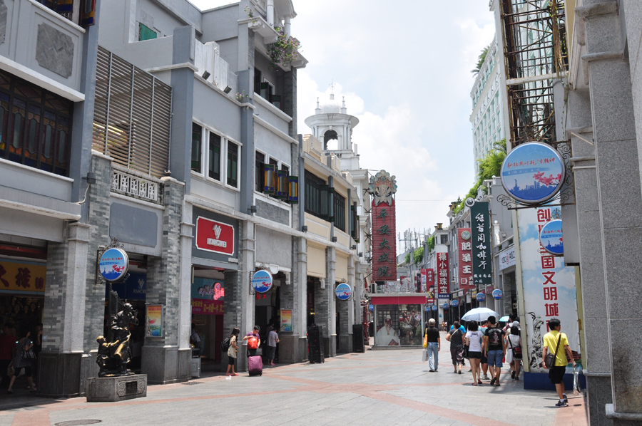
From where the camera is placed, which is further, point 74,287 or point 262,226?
point 262,226

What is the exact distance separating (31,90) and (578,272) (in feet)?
42.1

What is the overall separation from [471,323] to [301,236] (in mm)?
11286

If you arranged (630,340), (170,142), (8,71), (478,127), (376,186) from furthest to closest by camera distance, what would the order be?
(478,127), (376,186), (170,142), (8,71), (630,340)

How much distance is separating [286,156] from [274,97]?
9.13 ft

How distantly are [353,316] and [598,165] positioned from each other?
1126 inches

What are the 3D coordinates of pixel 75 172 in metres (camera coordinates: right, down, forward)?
(-6.02, -1.01, 14.36)

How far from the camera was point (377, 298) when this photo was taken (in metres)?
33.7

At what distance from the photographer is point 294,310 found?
83.5 feet

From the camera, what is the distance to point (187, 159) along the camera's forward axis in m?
18.7

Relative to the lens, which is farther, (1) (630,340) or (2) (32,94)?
(2) (32,94)

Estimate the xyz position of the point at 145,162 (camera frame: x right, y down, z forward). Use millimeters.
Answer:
(-5232, -1502, 17453)

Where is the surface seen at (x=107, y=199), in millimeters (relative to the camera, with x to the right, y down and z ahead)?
(-5531, -360, 15125)

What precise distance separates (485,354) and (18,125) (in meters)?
13.7

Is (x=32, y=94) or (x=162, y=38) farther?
(x=162, y=38)

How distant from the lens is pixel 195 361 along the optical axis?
18.3 meters

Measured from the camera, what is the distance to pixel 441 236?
255 feet

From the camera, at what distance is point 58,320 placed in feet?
44.9

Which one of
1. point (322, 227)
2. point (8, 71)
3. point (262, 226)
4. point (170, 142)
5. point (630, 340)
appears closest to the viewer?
point (630, 340)

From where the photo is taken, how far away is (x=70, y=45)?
570 inches

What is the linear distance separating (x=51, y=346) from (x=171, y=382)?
14.0 ft

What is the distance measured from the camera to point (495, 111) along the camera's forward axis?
5850 centimetres

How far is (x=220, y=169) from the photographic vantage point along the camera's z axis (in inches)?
820
